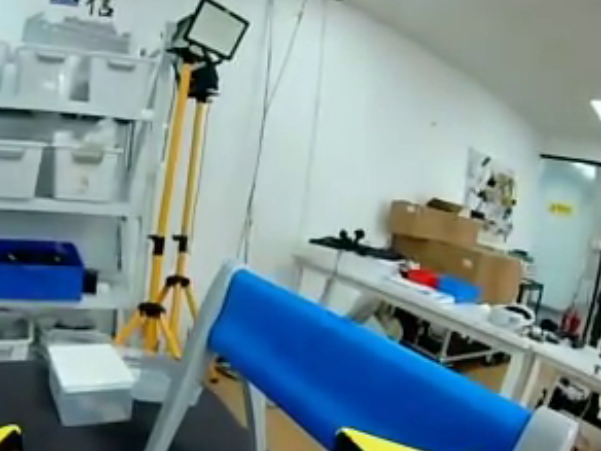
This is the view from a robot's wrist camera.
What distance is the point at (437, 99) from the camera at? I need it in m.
Roughly 3.77 m.

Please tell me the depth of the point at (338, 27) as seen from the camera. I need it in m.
Roughly 3.02 m.

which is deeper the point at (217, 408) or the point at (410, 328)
The point at (410, 328).

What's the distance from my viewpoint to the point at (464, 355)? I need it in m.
Roughly 3.07 m.

